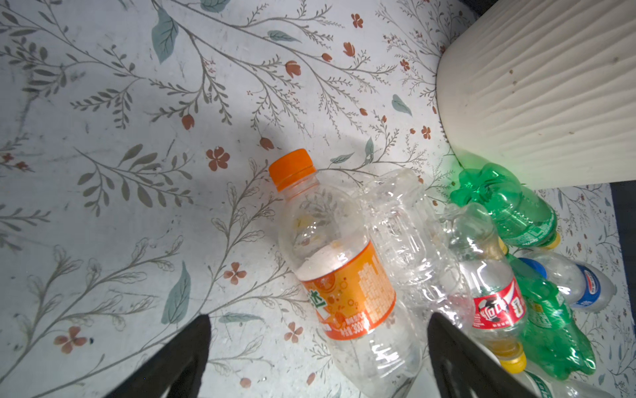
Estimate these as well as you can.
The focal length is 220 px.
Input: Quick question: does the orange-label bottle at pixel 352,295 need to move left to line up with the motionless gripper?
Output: yep
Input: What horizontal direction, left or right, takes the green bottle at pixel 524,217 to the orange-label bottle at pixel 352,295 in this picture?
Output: left
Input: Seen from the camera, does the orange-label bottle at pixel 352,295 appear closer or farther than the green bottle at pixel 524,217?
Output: closer
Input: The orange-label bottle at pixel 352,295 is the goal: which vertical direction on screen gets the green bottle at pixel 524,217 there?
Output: down
